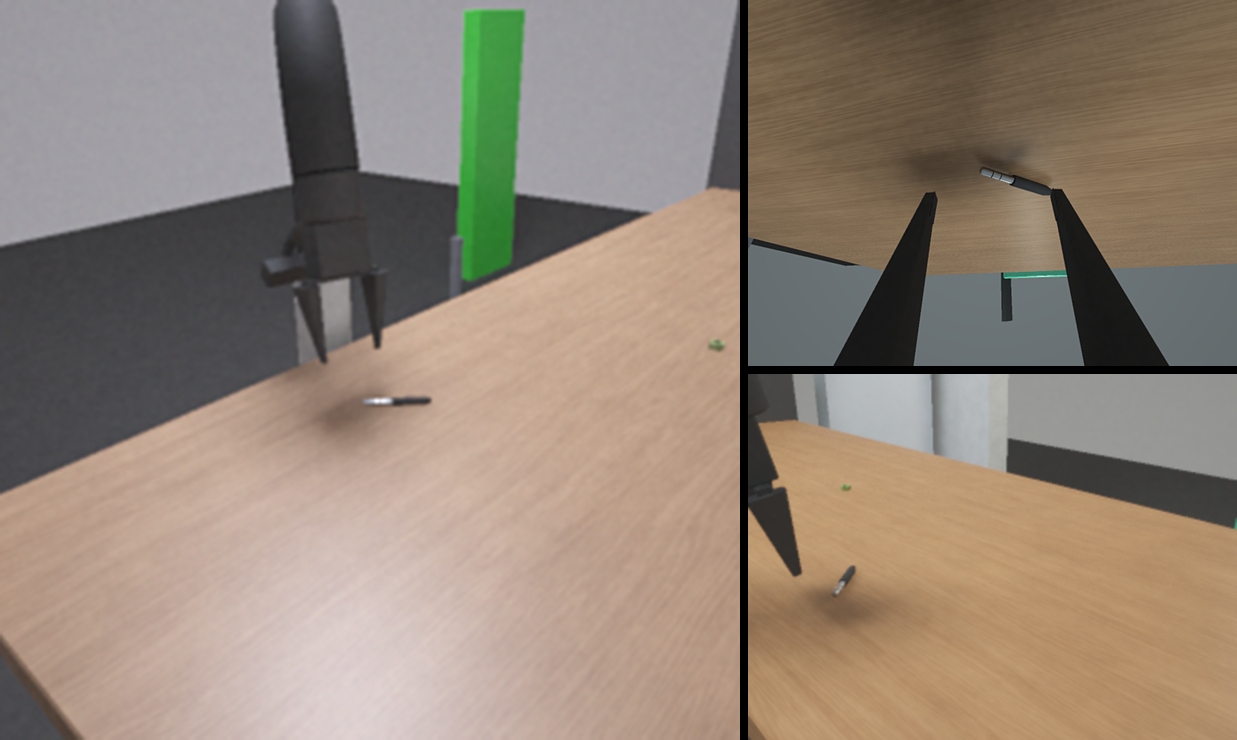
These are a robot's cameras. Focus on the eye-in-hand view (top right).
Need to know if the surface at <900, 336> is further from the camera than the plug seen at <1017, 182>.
No.
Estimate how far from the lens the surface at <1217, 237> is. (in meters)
0.360 m.
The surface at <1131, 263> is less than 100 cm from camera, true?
Yes.
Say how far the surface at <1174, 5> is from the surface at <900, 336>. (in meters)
0.155 m.
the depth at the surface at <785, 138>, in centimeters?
15.5 cm.
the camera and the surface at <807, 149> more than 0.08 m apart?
Yes.
